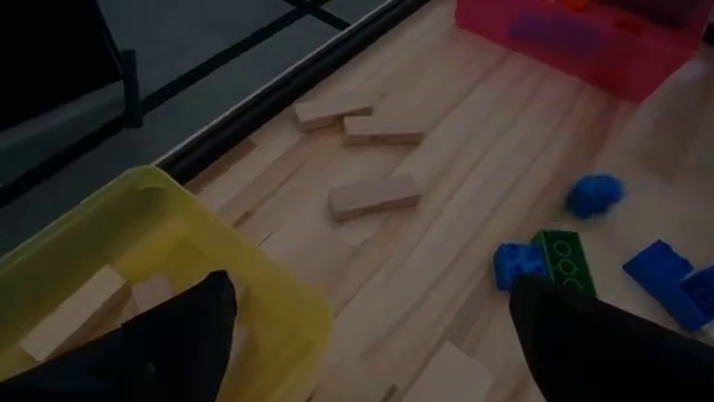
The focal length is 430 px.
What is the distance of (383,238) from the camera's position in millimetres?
360

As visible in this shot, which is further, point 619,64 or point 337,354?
point 619,64

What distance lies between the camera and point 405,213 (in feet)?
1.24

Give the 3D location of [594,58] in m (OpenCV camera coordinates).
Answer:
(0.257, -0.155, 0.484)

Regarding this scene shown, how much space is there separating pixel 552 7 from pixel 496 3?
0.201 feet

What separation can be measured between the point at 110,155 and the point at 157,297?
1.40 m

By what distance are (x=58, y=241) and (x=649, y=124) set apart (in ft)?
1.81

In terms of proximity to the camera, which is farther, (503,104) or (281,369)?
(503,104)

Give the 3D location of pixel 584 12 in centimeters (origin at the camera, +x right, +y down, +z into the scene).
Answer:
(29.6, -24.5, 58.2)

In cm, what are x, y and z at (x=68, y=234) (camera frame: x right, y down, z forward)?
(-19.5, 2.3, 28.3)

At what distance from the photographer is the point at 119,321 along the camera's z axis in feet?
0.95

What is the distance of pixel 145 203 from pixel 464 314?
0.843 feet

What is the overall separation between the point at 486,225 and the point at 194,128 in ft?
4.63

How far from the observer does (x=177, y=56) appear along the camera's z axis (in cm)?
180.4

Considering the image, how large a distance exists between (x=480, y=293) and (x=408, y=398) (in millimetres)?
101

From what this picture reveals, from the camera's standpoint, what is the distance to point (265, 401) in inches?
10.83

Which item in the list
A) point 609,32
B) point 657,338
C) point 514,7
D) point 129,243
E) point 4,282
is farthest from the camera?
point 514,7

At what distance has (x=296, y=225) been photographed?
1.185ft

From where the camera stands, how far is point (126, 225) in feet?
1.05

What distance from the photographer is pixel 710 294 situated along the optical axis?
32.9 cm

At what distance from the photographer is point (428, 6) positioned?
22.48 inches

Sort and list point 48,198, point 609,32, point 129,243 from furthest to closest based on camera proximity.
point 48,198, point 609,32, point 129,243

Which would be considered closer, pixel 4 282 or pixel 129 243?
pixel 4 282
